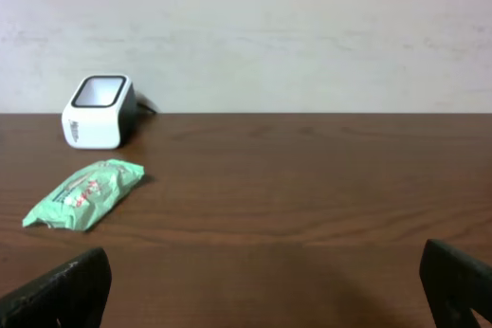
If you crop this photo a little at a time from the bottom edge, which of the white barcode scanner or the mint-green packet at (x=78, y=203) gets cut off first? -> the mint-green packet
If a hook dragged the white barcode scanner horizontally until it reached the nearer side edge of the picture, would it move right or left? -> left
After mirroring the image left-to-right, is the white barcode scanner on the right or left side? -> right
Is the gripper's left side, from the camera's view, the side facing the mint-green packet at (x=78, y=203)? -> yes
